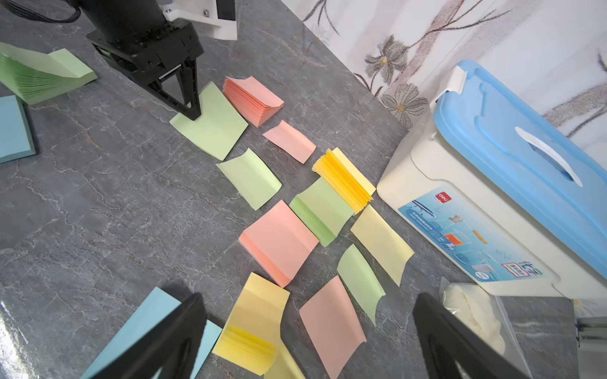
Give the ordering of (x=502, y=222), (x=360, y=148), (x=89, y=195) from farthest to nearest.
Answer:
(x=360, y=148) → (x=502, y=222) → (x=89, y=195)

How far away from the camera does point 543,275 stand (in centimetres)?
29.4

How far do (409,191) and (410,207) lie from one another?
0.113ft

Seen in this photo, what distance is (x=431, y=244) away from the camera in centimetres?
39.1

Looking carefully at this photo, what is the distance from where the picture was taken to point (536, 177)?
9.90 inches

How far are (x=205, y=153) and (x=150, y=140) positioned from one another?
0.231 feet

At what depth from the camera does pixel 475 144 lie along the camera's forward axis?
0.784 ft

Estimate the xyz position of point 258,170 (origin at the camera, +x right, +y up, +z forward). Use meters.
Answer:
(-0.078, 0.020, 0.330)

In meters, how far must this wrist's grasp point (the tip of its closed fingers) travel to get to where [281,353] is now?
0.189

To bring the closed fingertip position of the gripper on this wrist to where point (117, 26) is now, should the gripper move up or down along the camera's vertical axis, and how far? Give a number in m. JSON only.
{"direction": "up", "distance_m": 0.180}

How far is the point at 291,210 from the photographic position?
307 mm

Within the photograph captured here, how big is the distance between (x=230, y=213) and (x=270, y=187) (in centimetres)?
6.9

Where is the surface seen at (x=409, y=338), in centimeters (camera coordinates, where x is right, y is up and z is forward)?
(14.1, -20.2, 29.9)

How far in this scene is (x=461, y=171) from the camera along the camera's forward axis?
0.885 feet

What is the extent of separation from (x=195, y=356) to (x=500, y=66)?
581 mm

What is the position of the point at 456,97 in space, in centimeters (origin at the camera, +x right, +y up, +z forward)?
(18.4, 10.1, 26.7)

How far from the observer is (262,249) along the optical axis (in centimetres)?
25.4

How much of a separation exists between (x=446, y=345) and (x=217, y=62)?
1.607 ft

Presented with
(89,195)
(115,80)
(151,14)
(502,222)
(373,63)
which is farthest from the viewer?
(373,63)

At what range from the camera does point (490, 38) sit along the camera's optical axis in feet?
1.290

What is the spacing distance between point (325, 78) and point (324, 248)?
1.287ft

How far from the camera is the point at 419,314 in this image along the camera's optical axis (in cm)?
9.7

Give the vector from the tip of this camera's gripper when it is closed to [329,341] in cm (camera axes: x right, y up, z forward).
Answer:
(2.4, -12.5, 16.0)

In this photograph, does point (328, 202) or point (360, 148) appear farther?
point (360, 148)

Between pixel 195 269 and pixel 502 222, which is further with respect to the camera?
pixel 502 222

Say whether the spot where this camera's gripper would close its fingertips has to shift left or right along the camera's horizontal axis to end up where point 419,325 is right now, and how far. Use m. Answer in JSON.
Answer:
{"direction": "right", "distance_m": 0.050}

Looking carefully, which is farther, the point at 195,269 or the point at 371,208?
the point at 371,208
